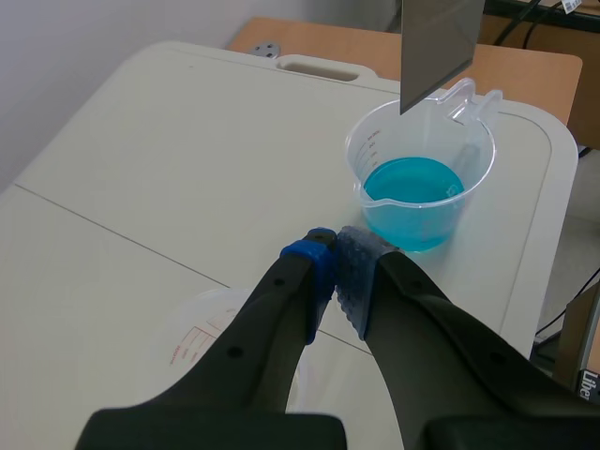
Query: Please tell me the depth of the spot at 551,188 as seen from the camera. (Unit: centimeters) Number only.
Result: 30
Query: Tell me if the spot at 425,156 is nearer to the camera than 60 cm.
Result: Yep.
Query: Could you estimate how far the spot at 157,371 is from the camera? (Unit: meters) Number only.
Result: 0.29
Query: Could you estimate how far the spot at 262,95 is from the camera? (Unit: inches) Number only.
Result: 17
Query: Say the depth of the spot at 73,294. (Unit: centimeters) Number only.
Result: 34
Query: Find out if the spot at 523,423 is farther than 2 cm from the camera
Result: Yep.
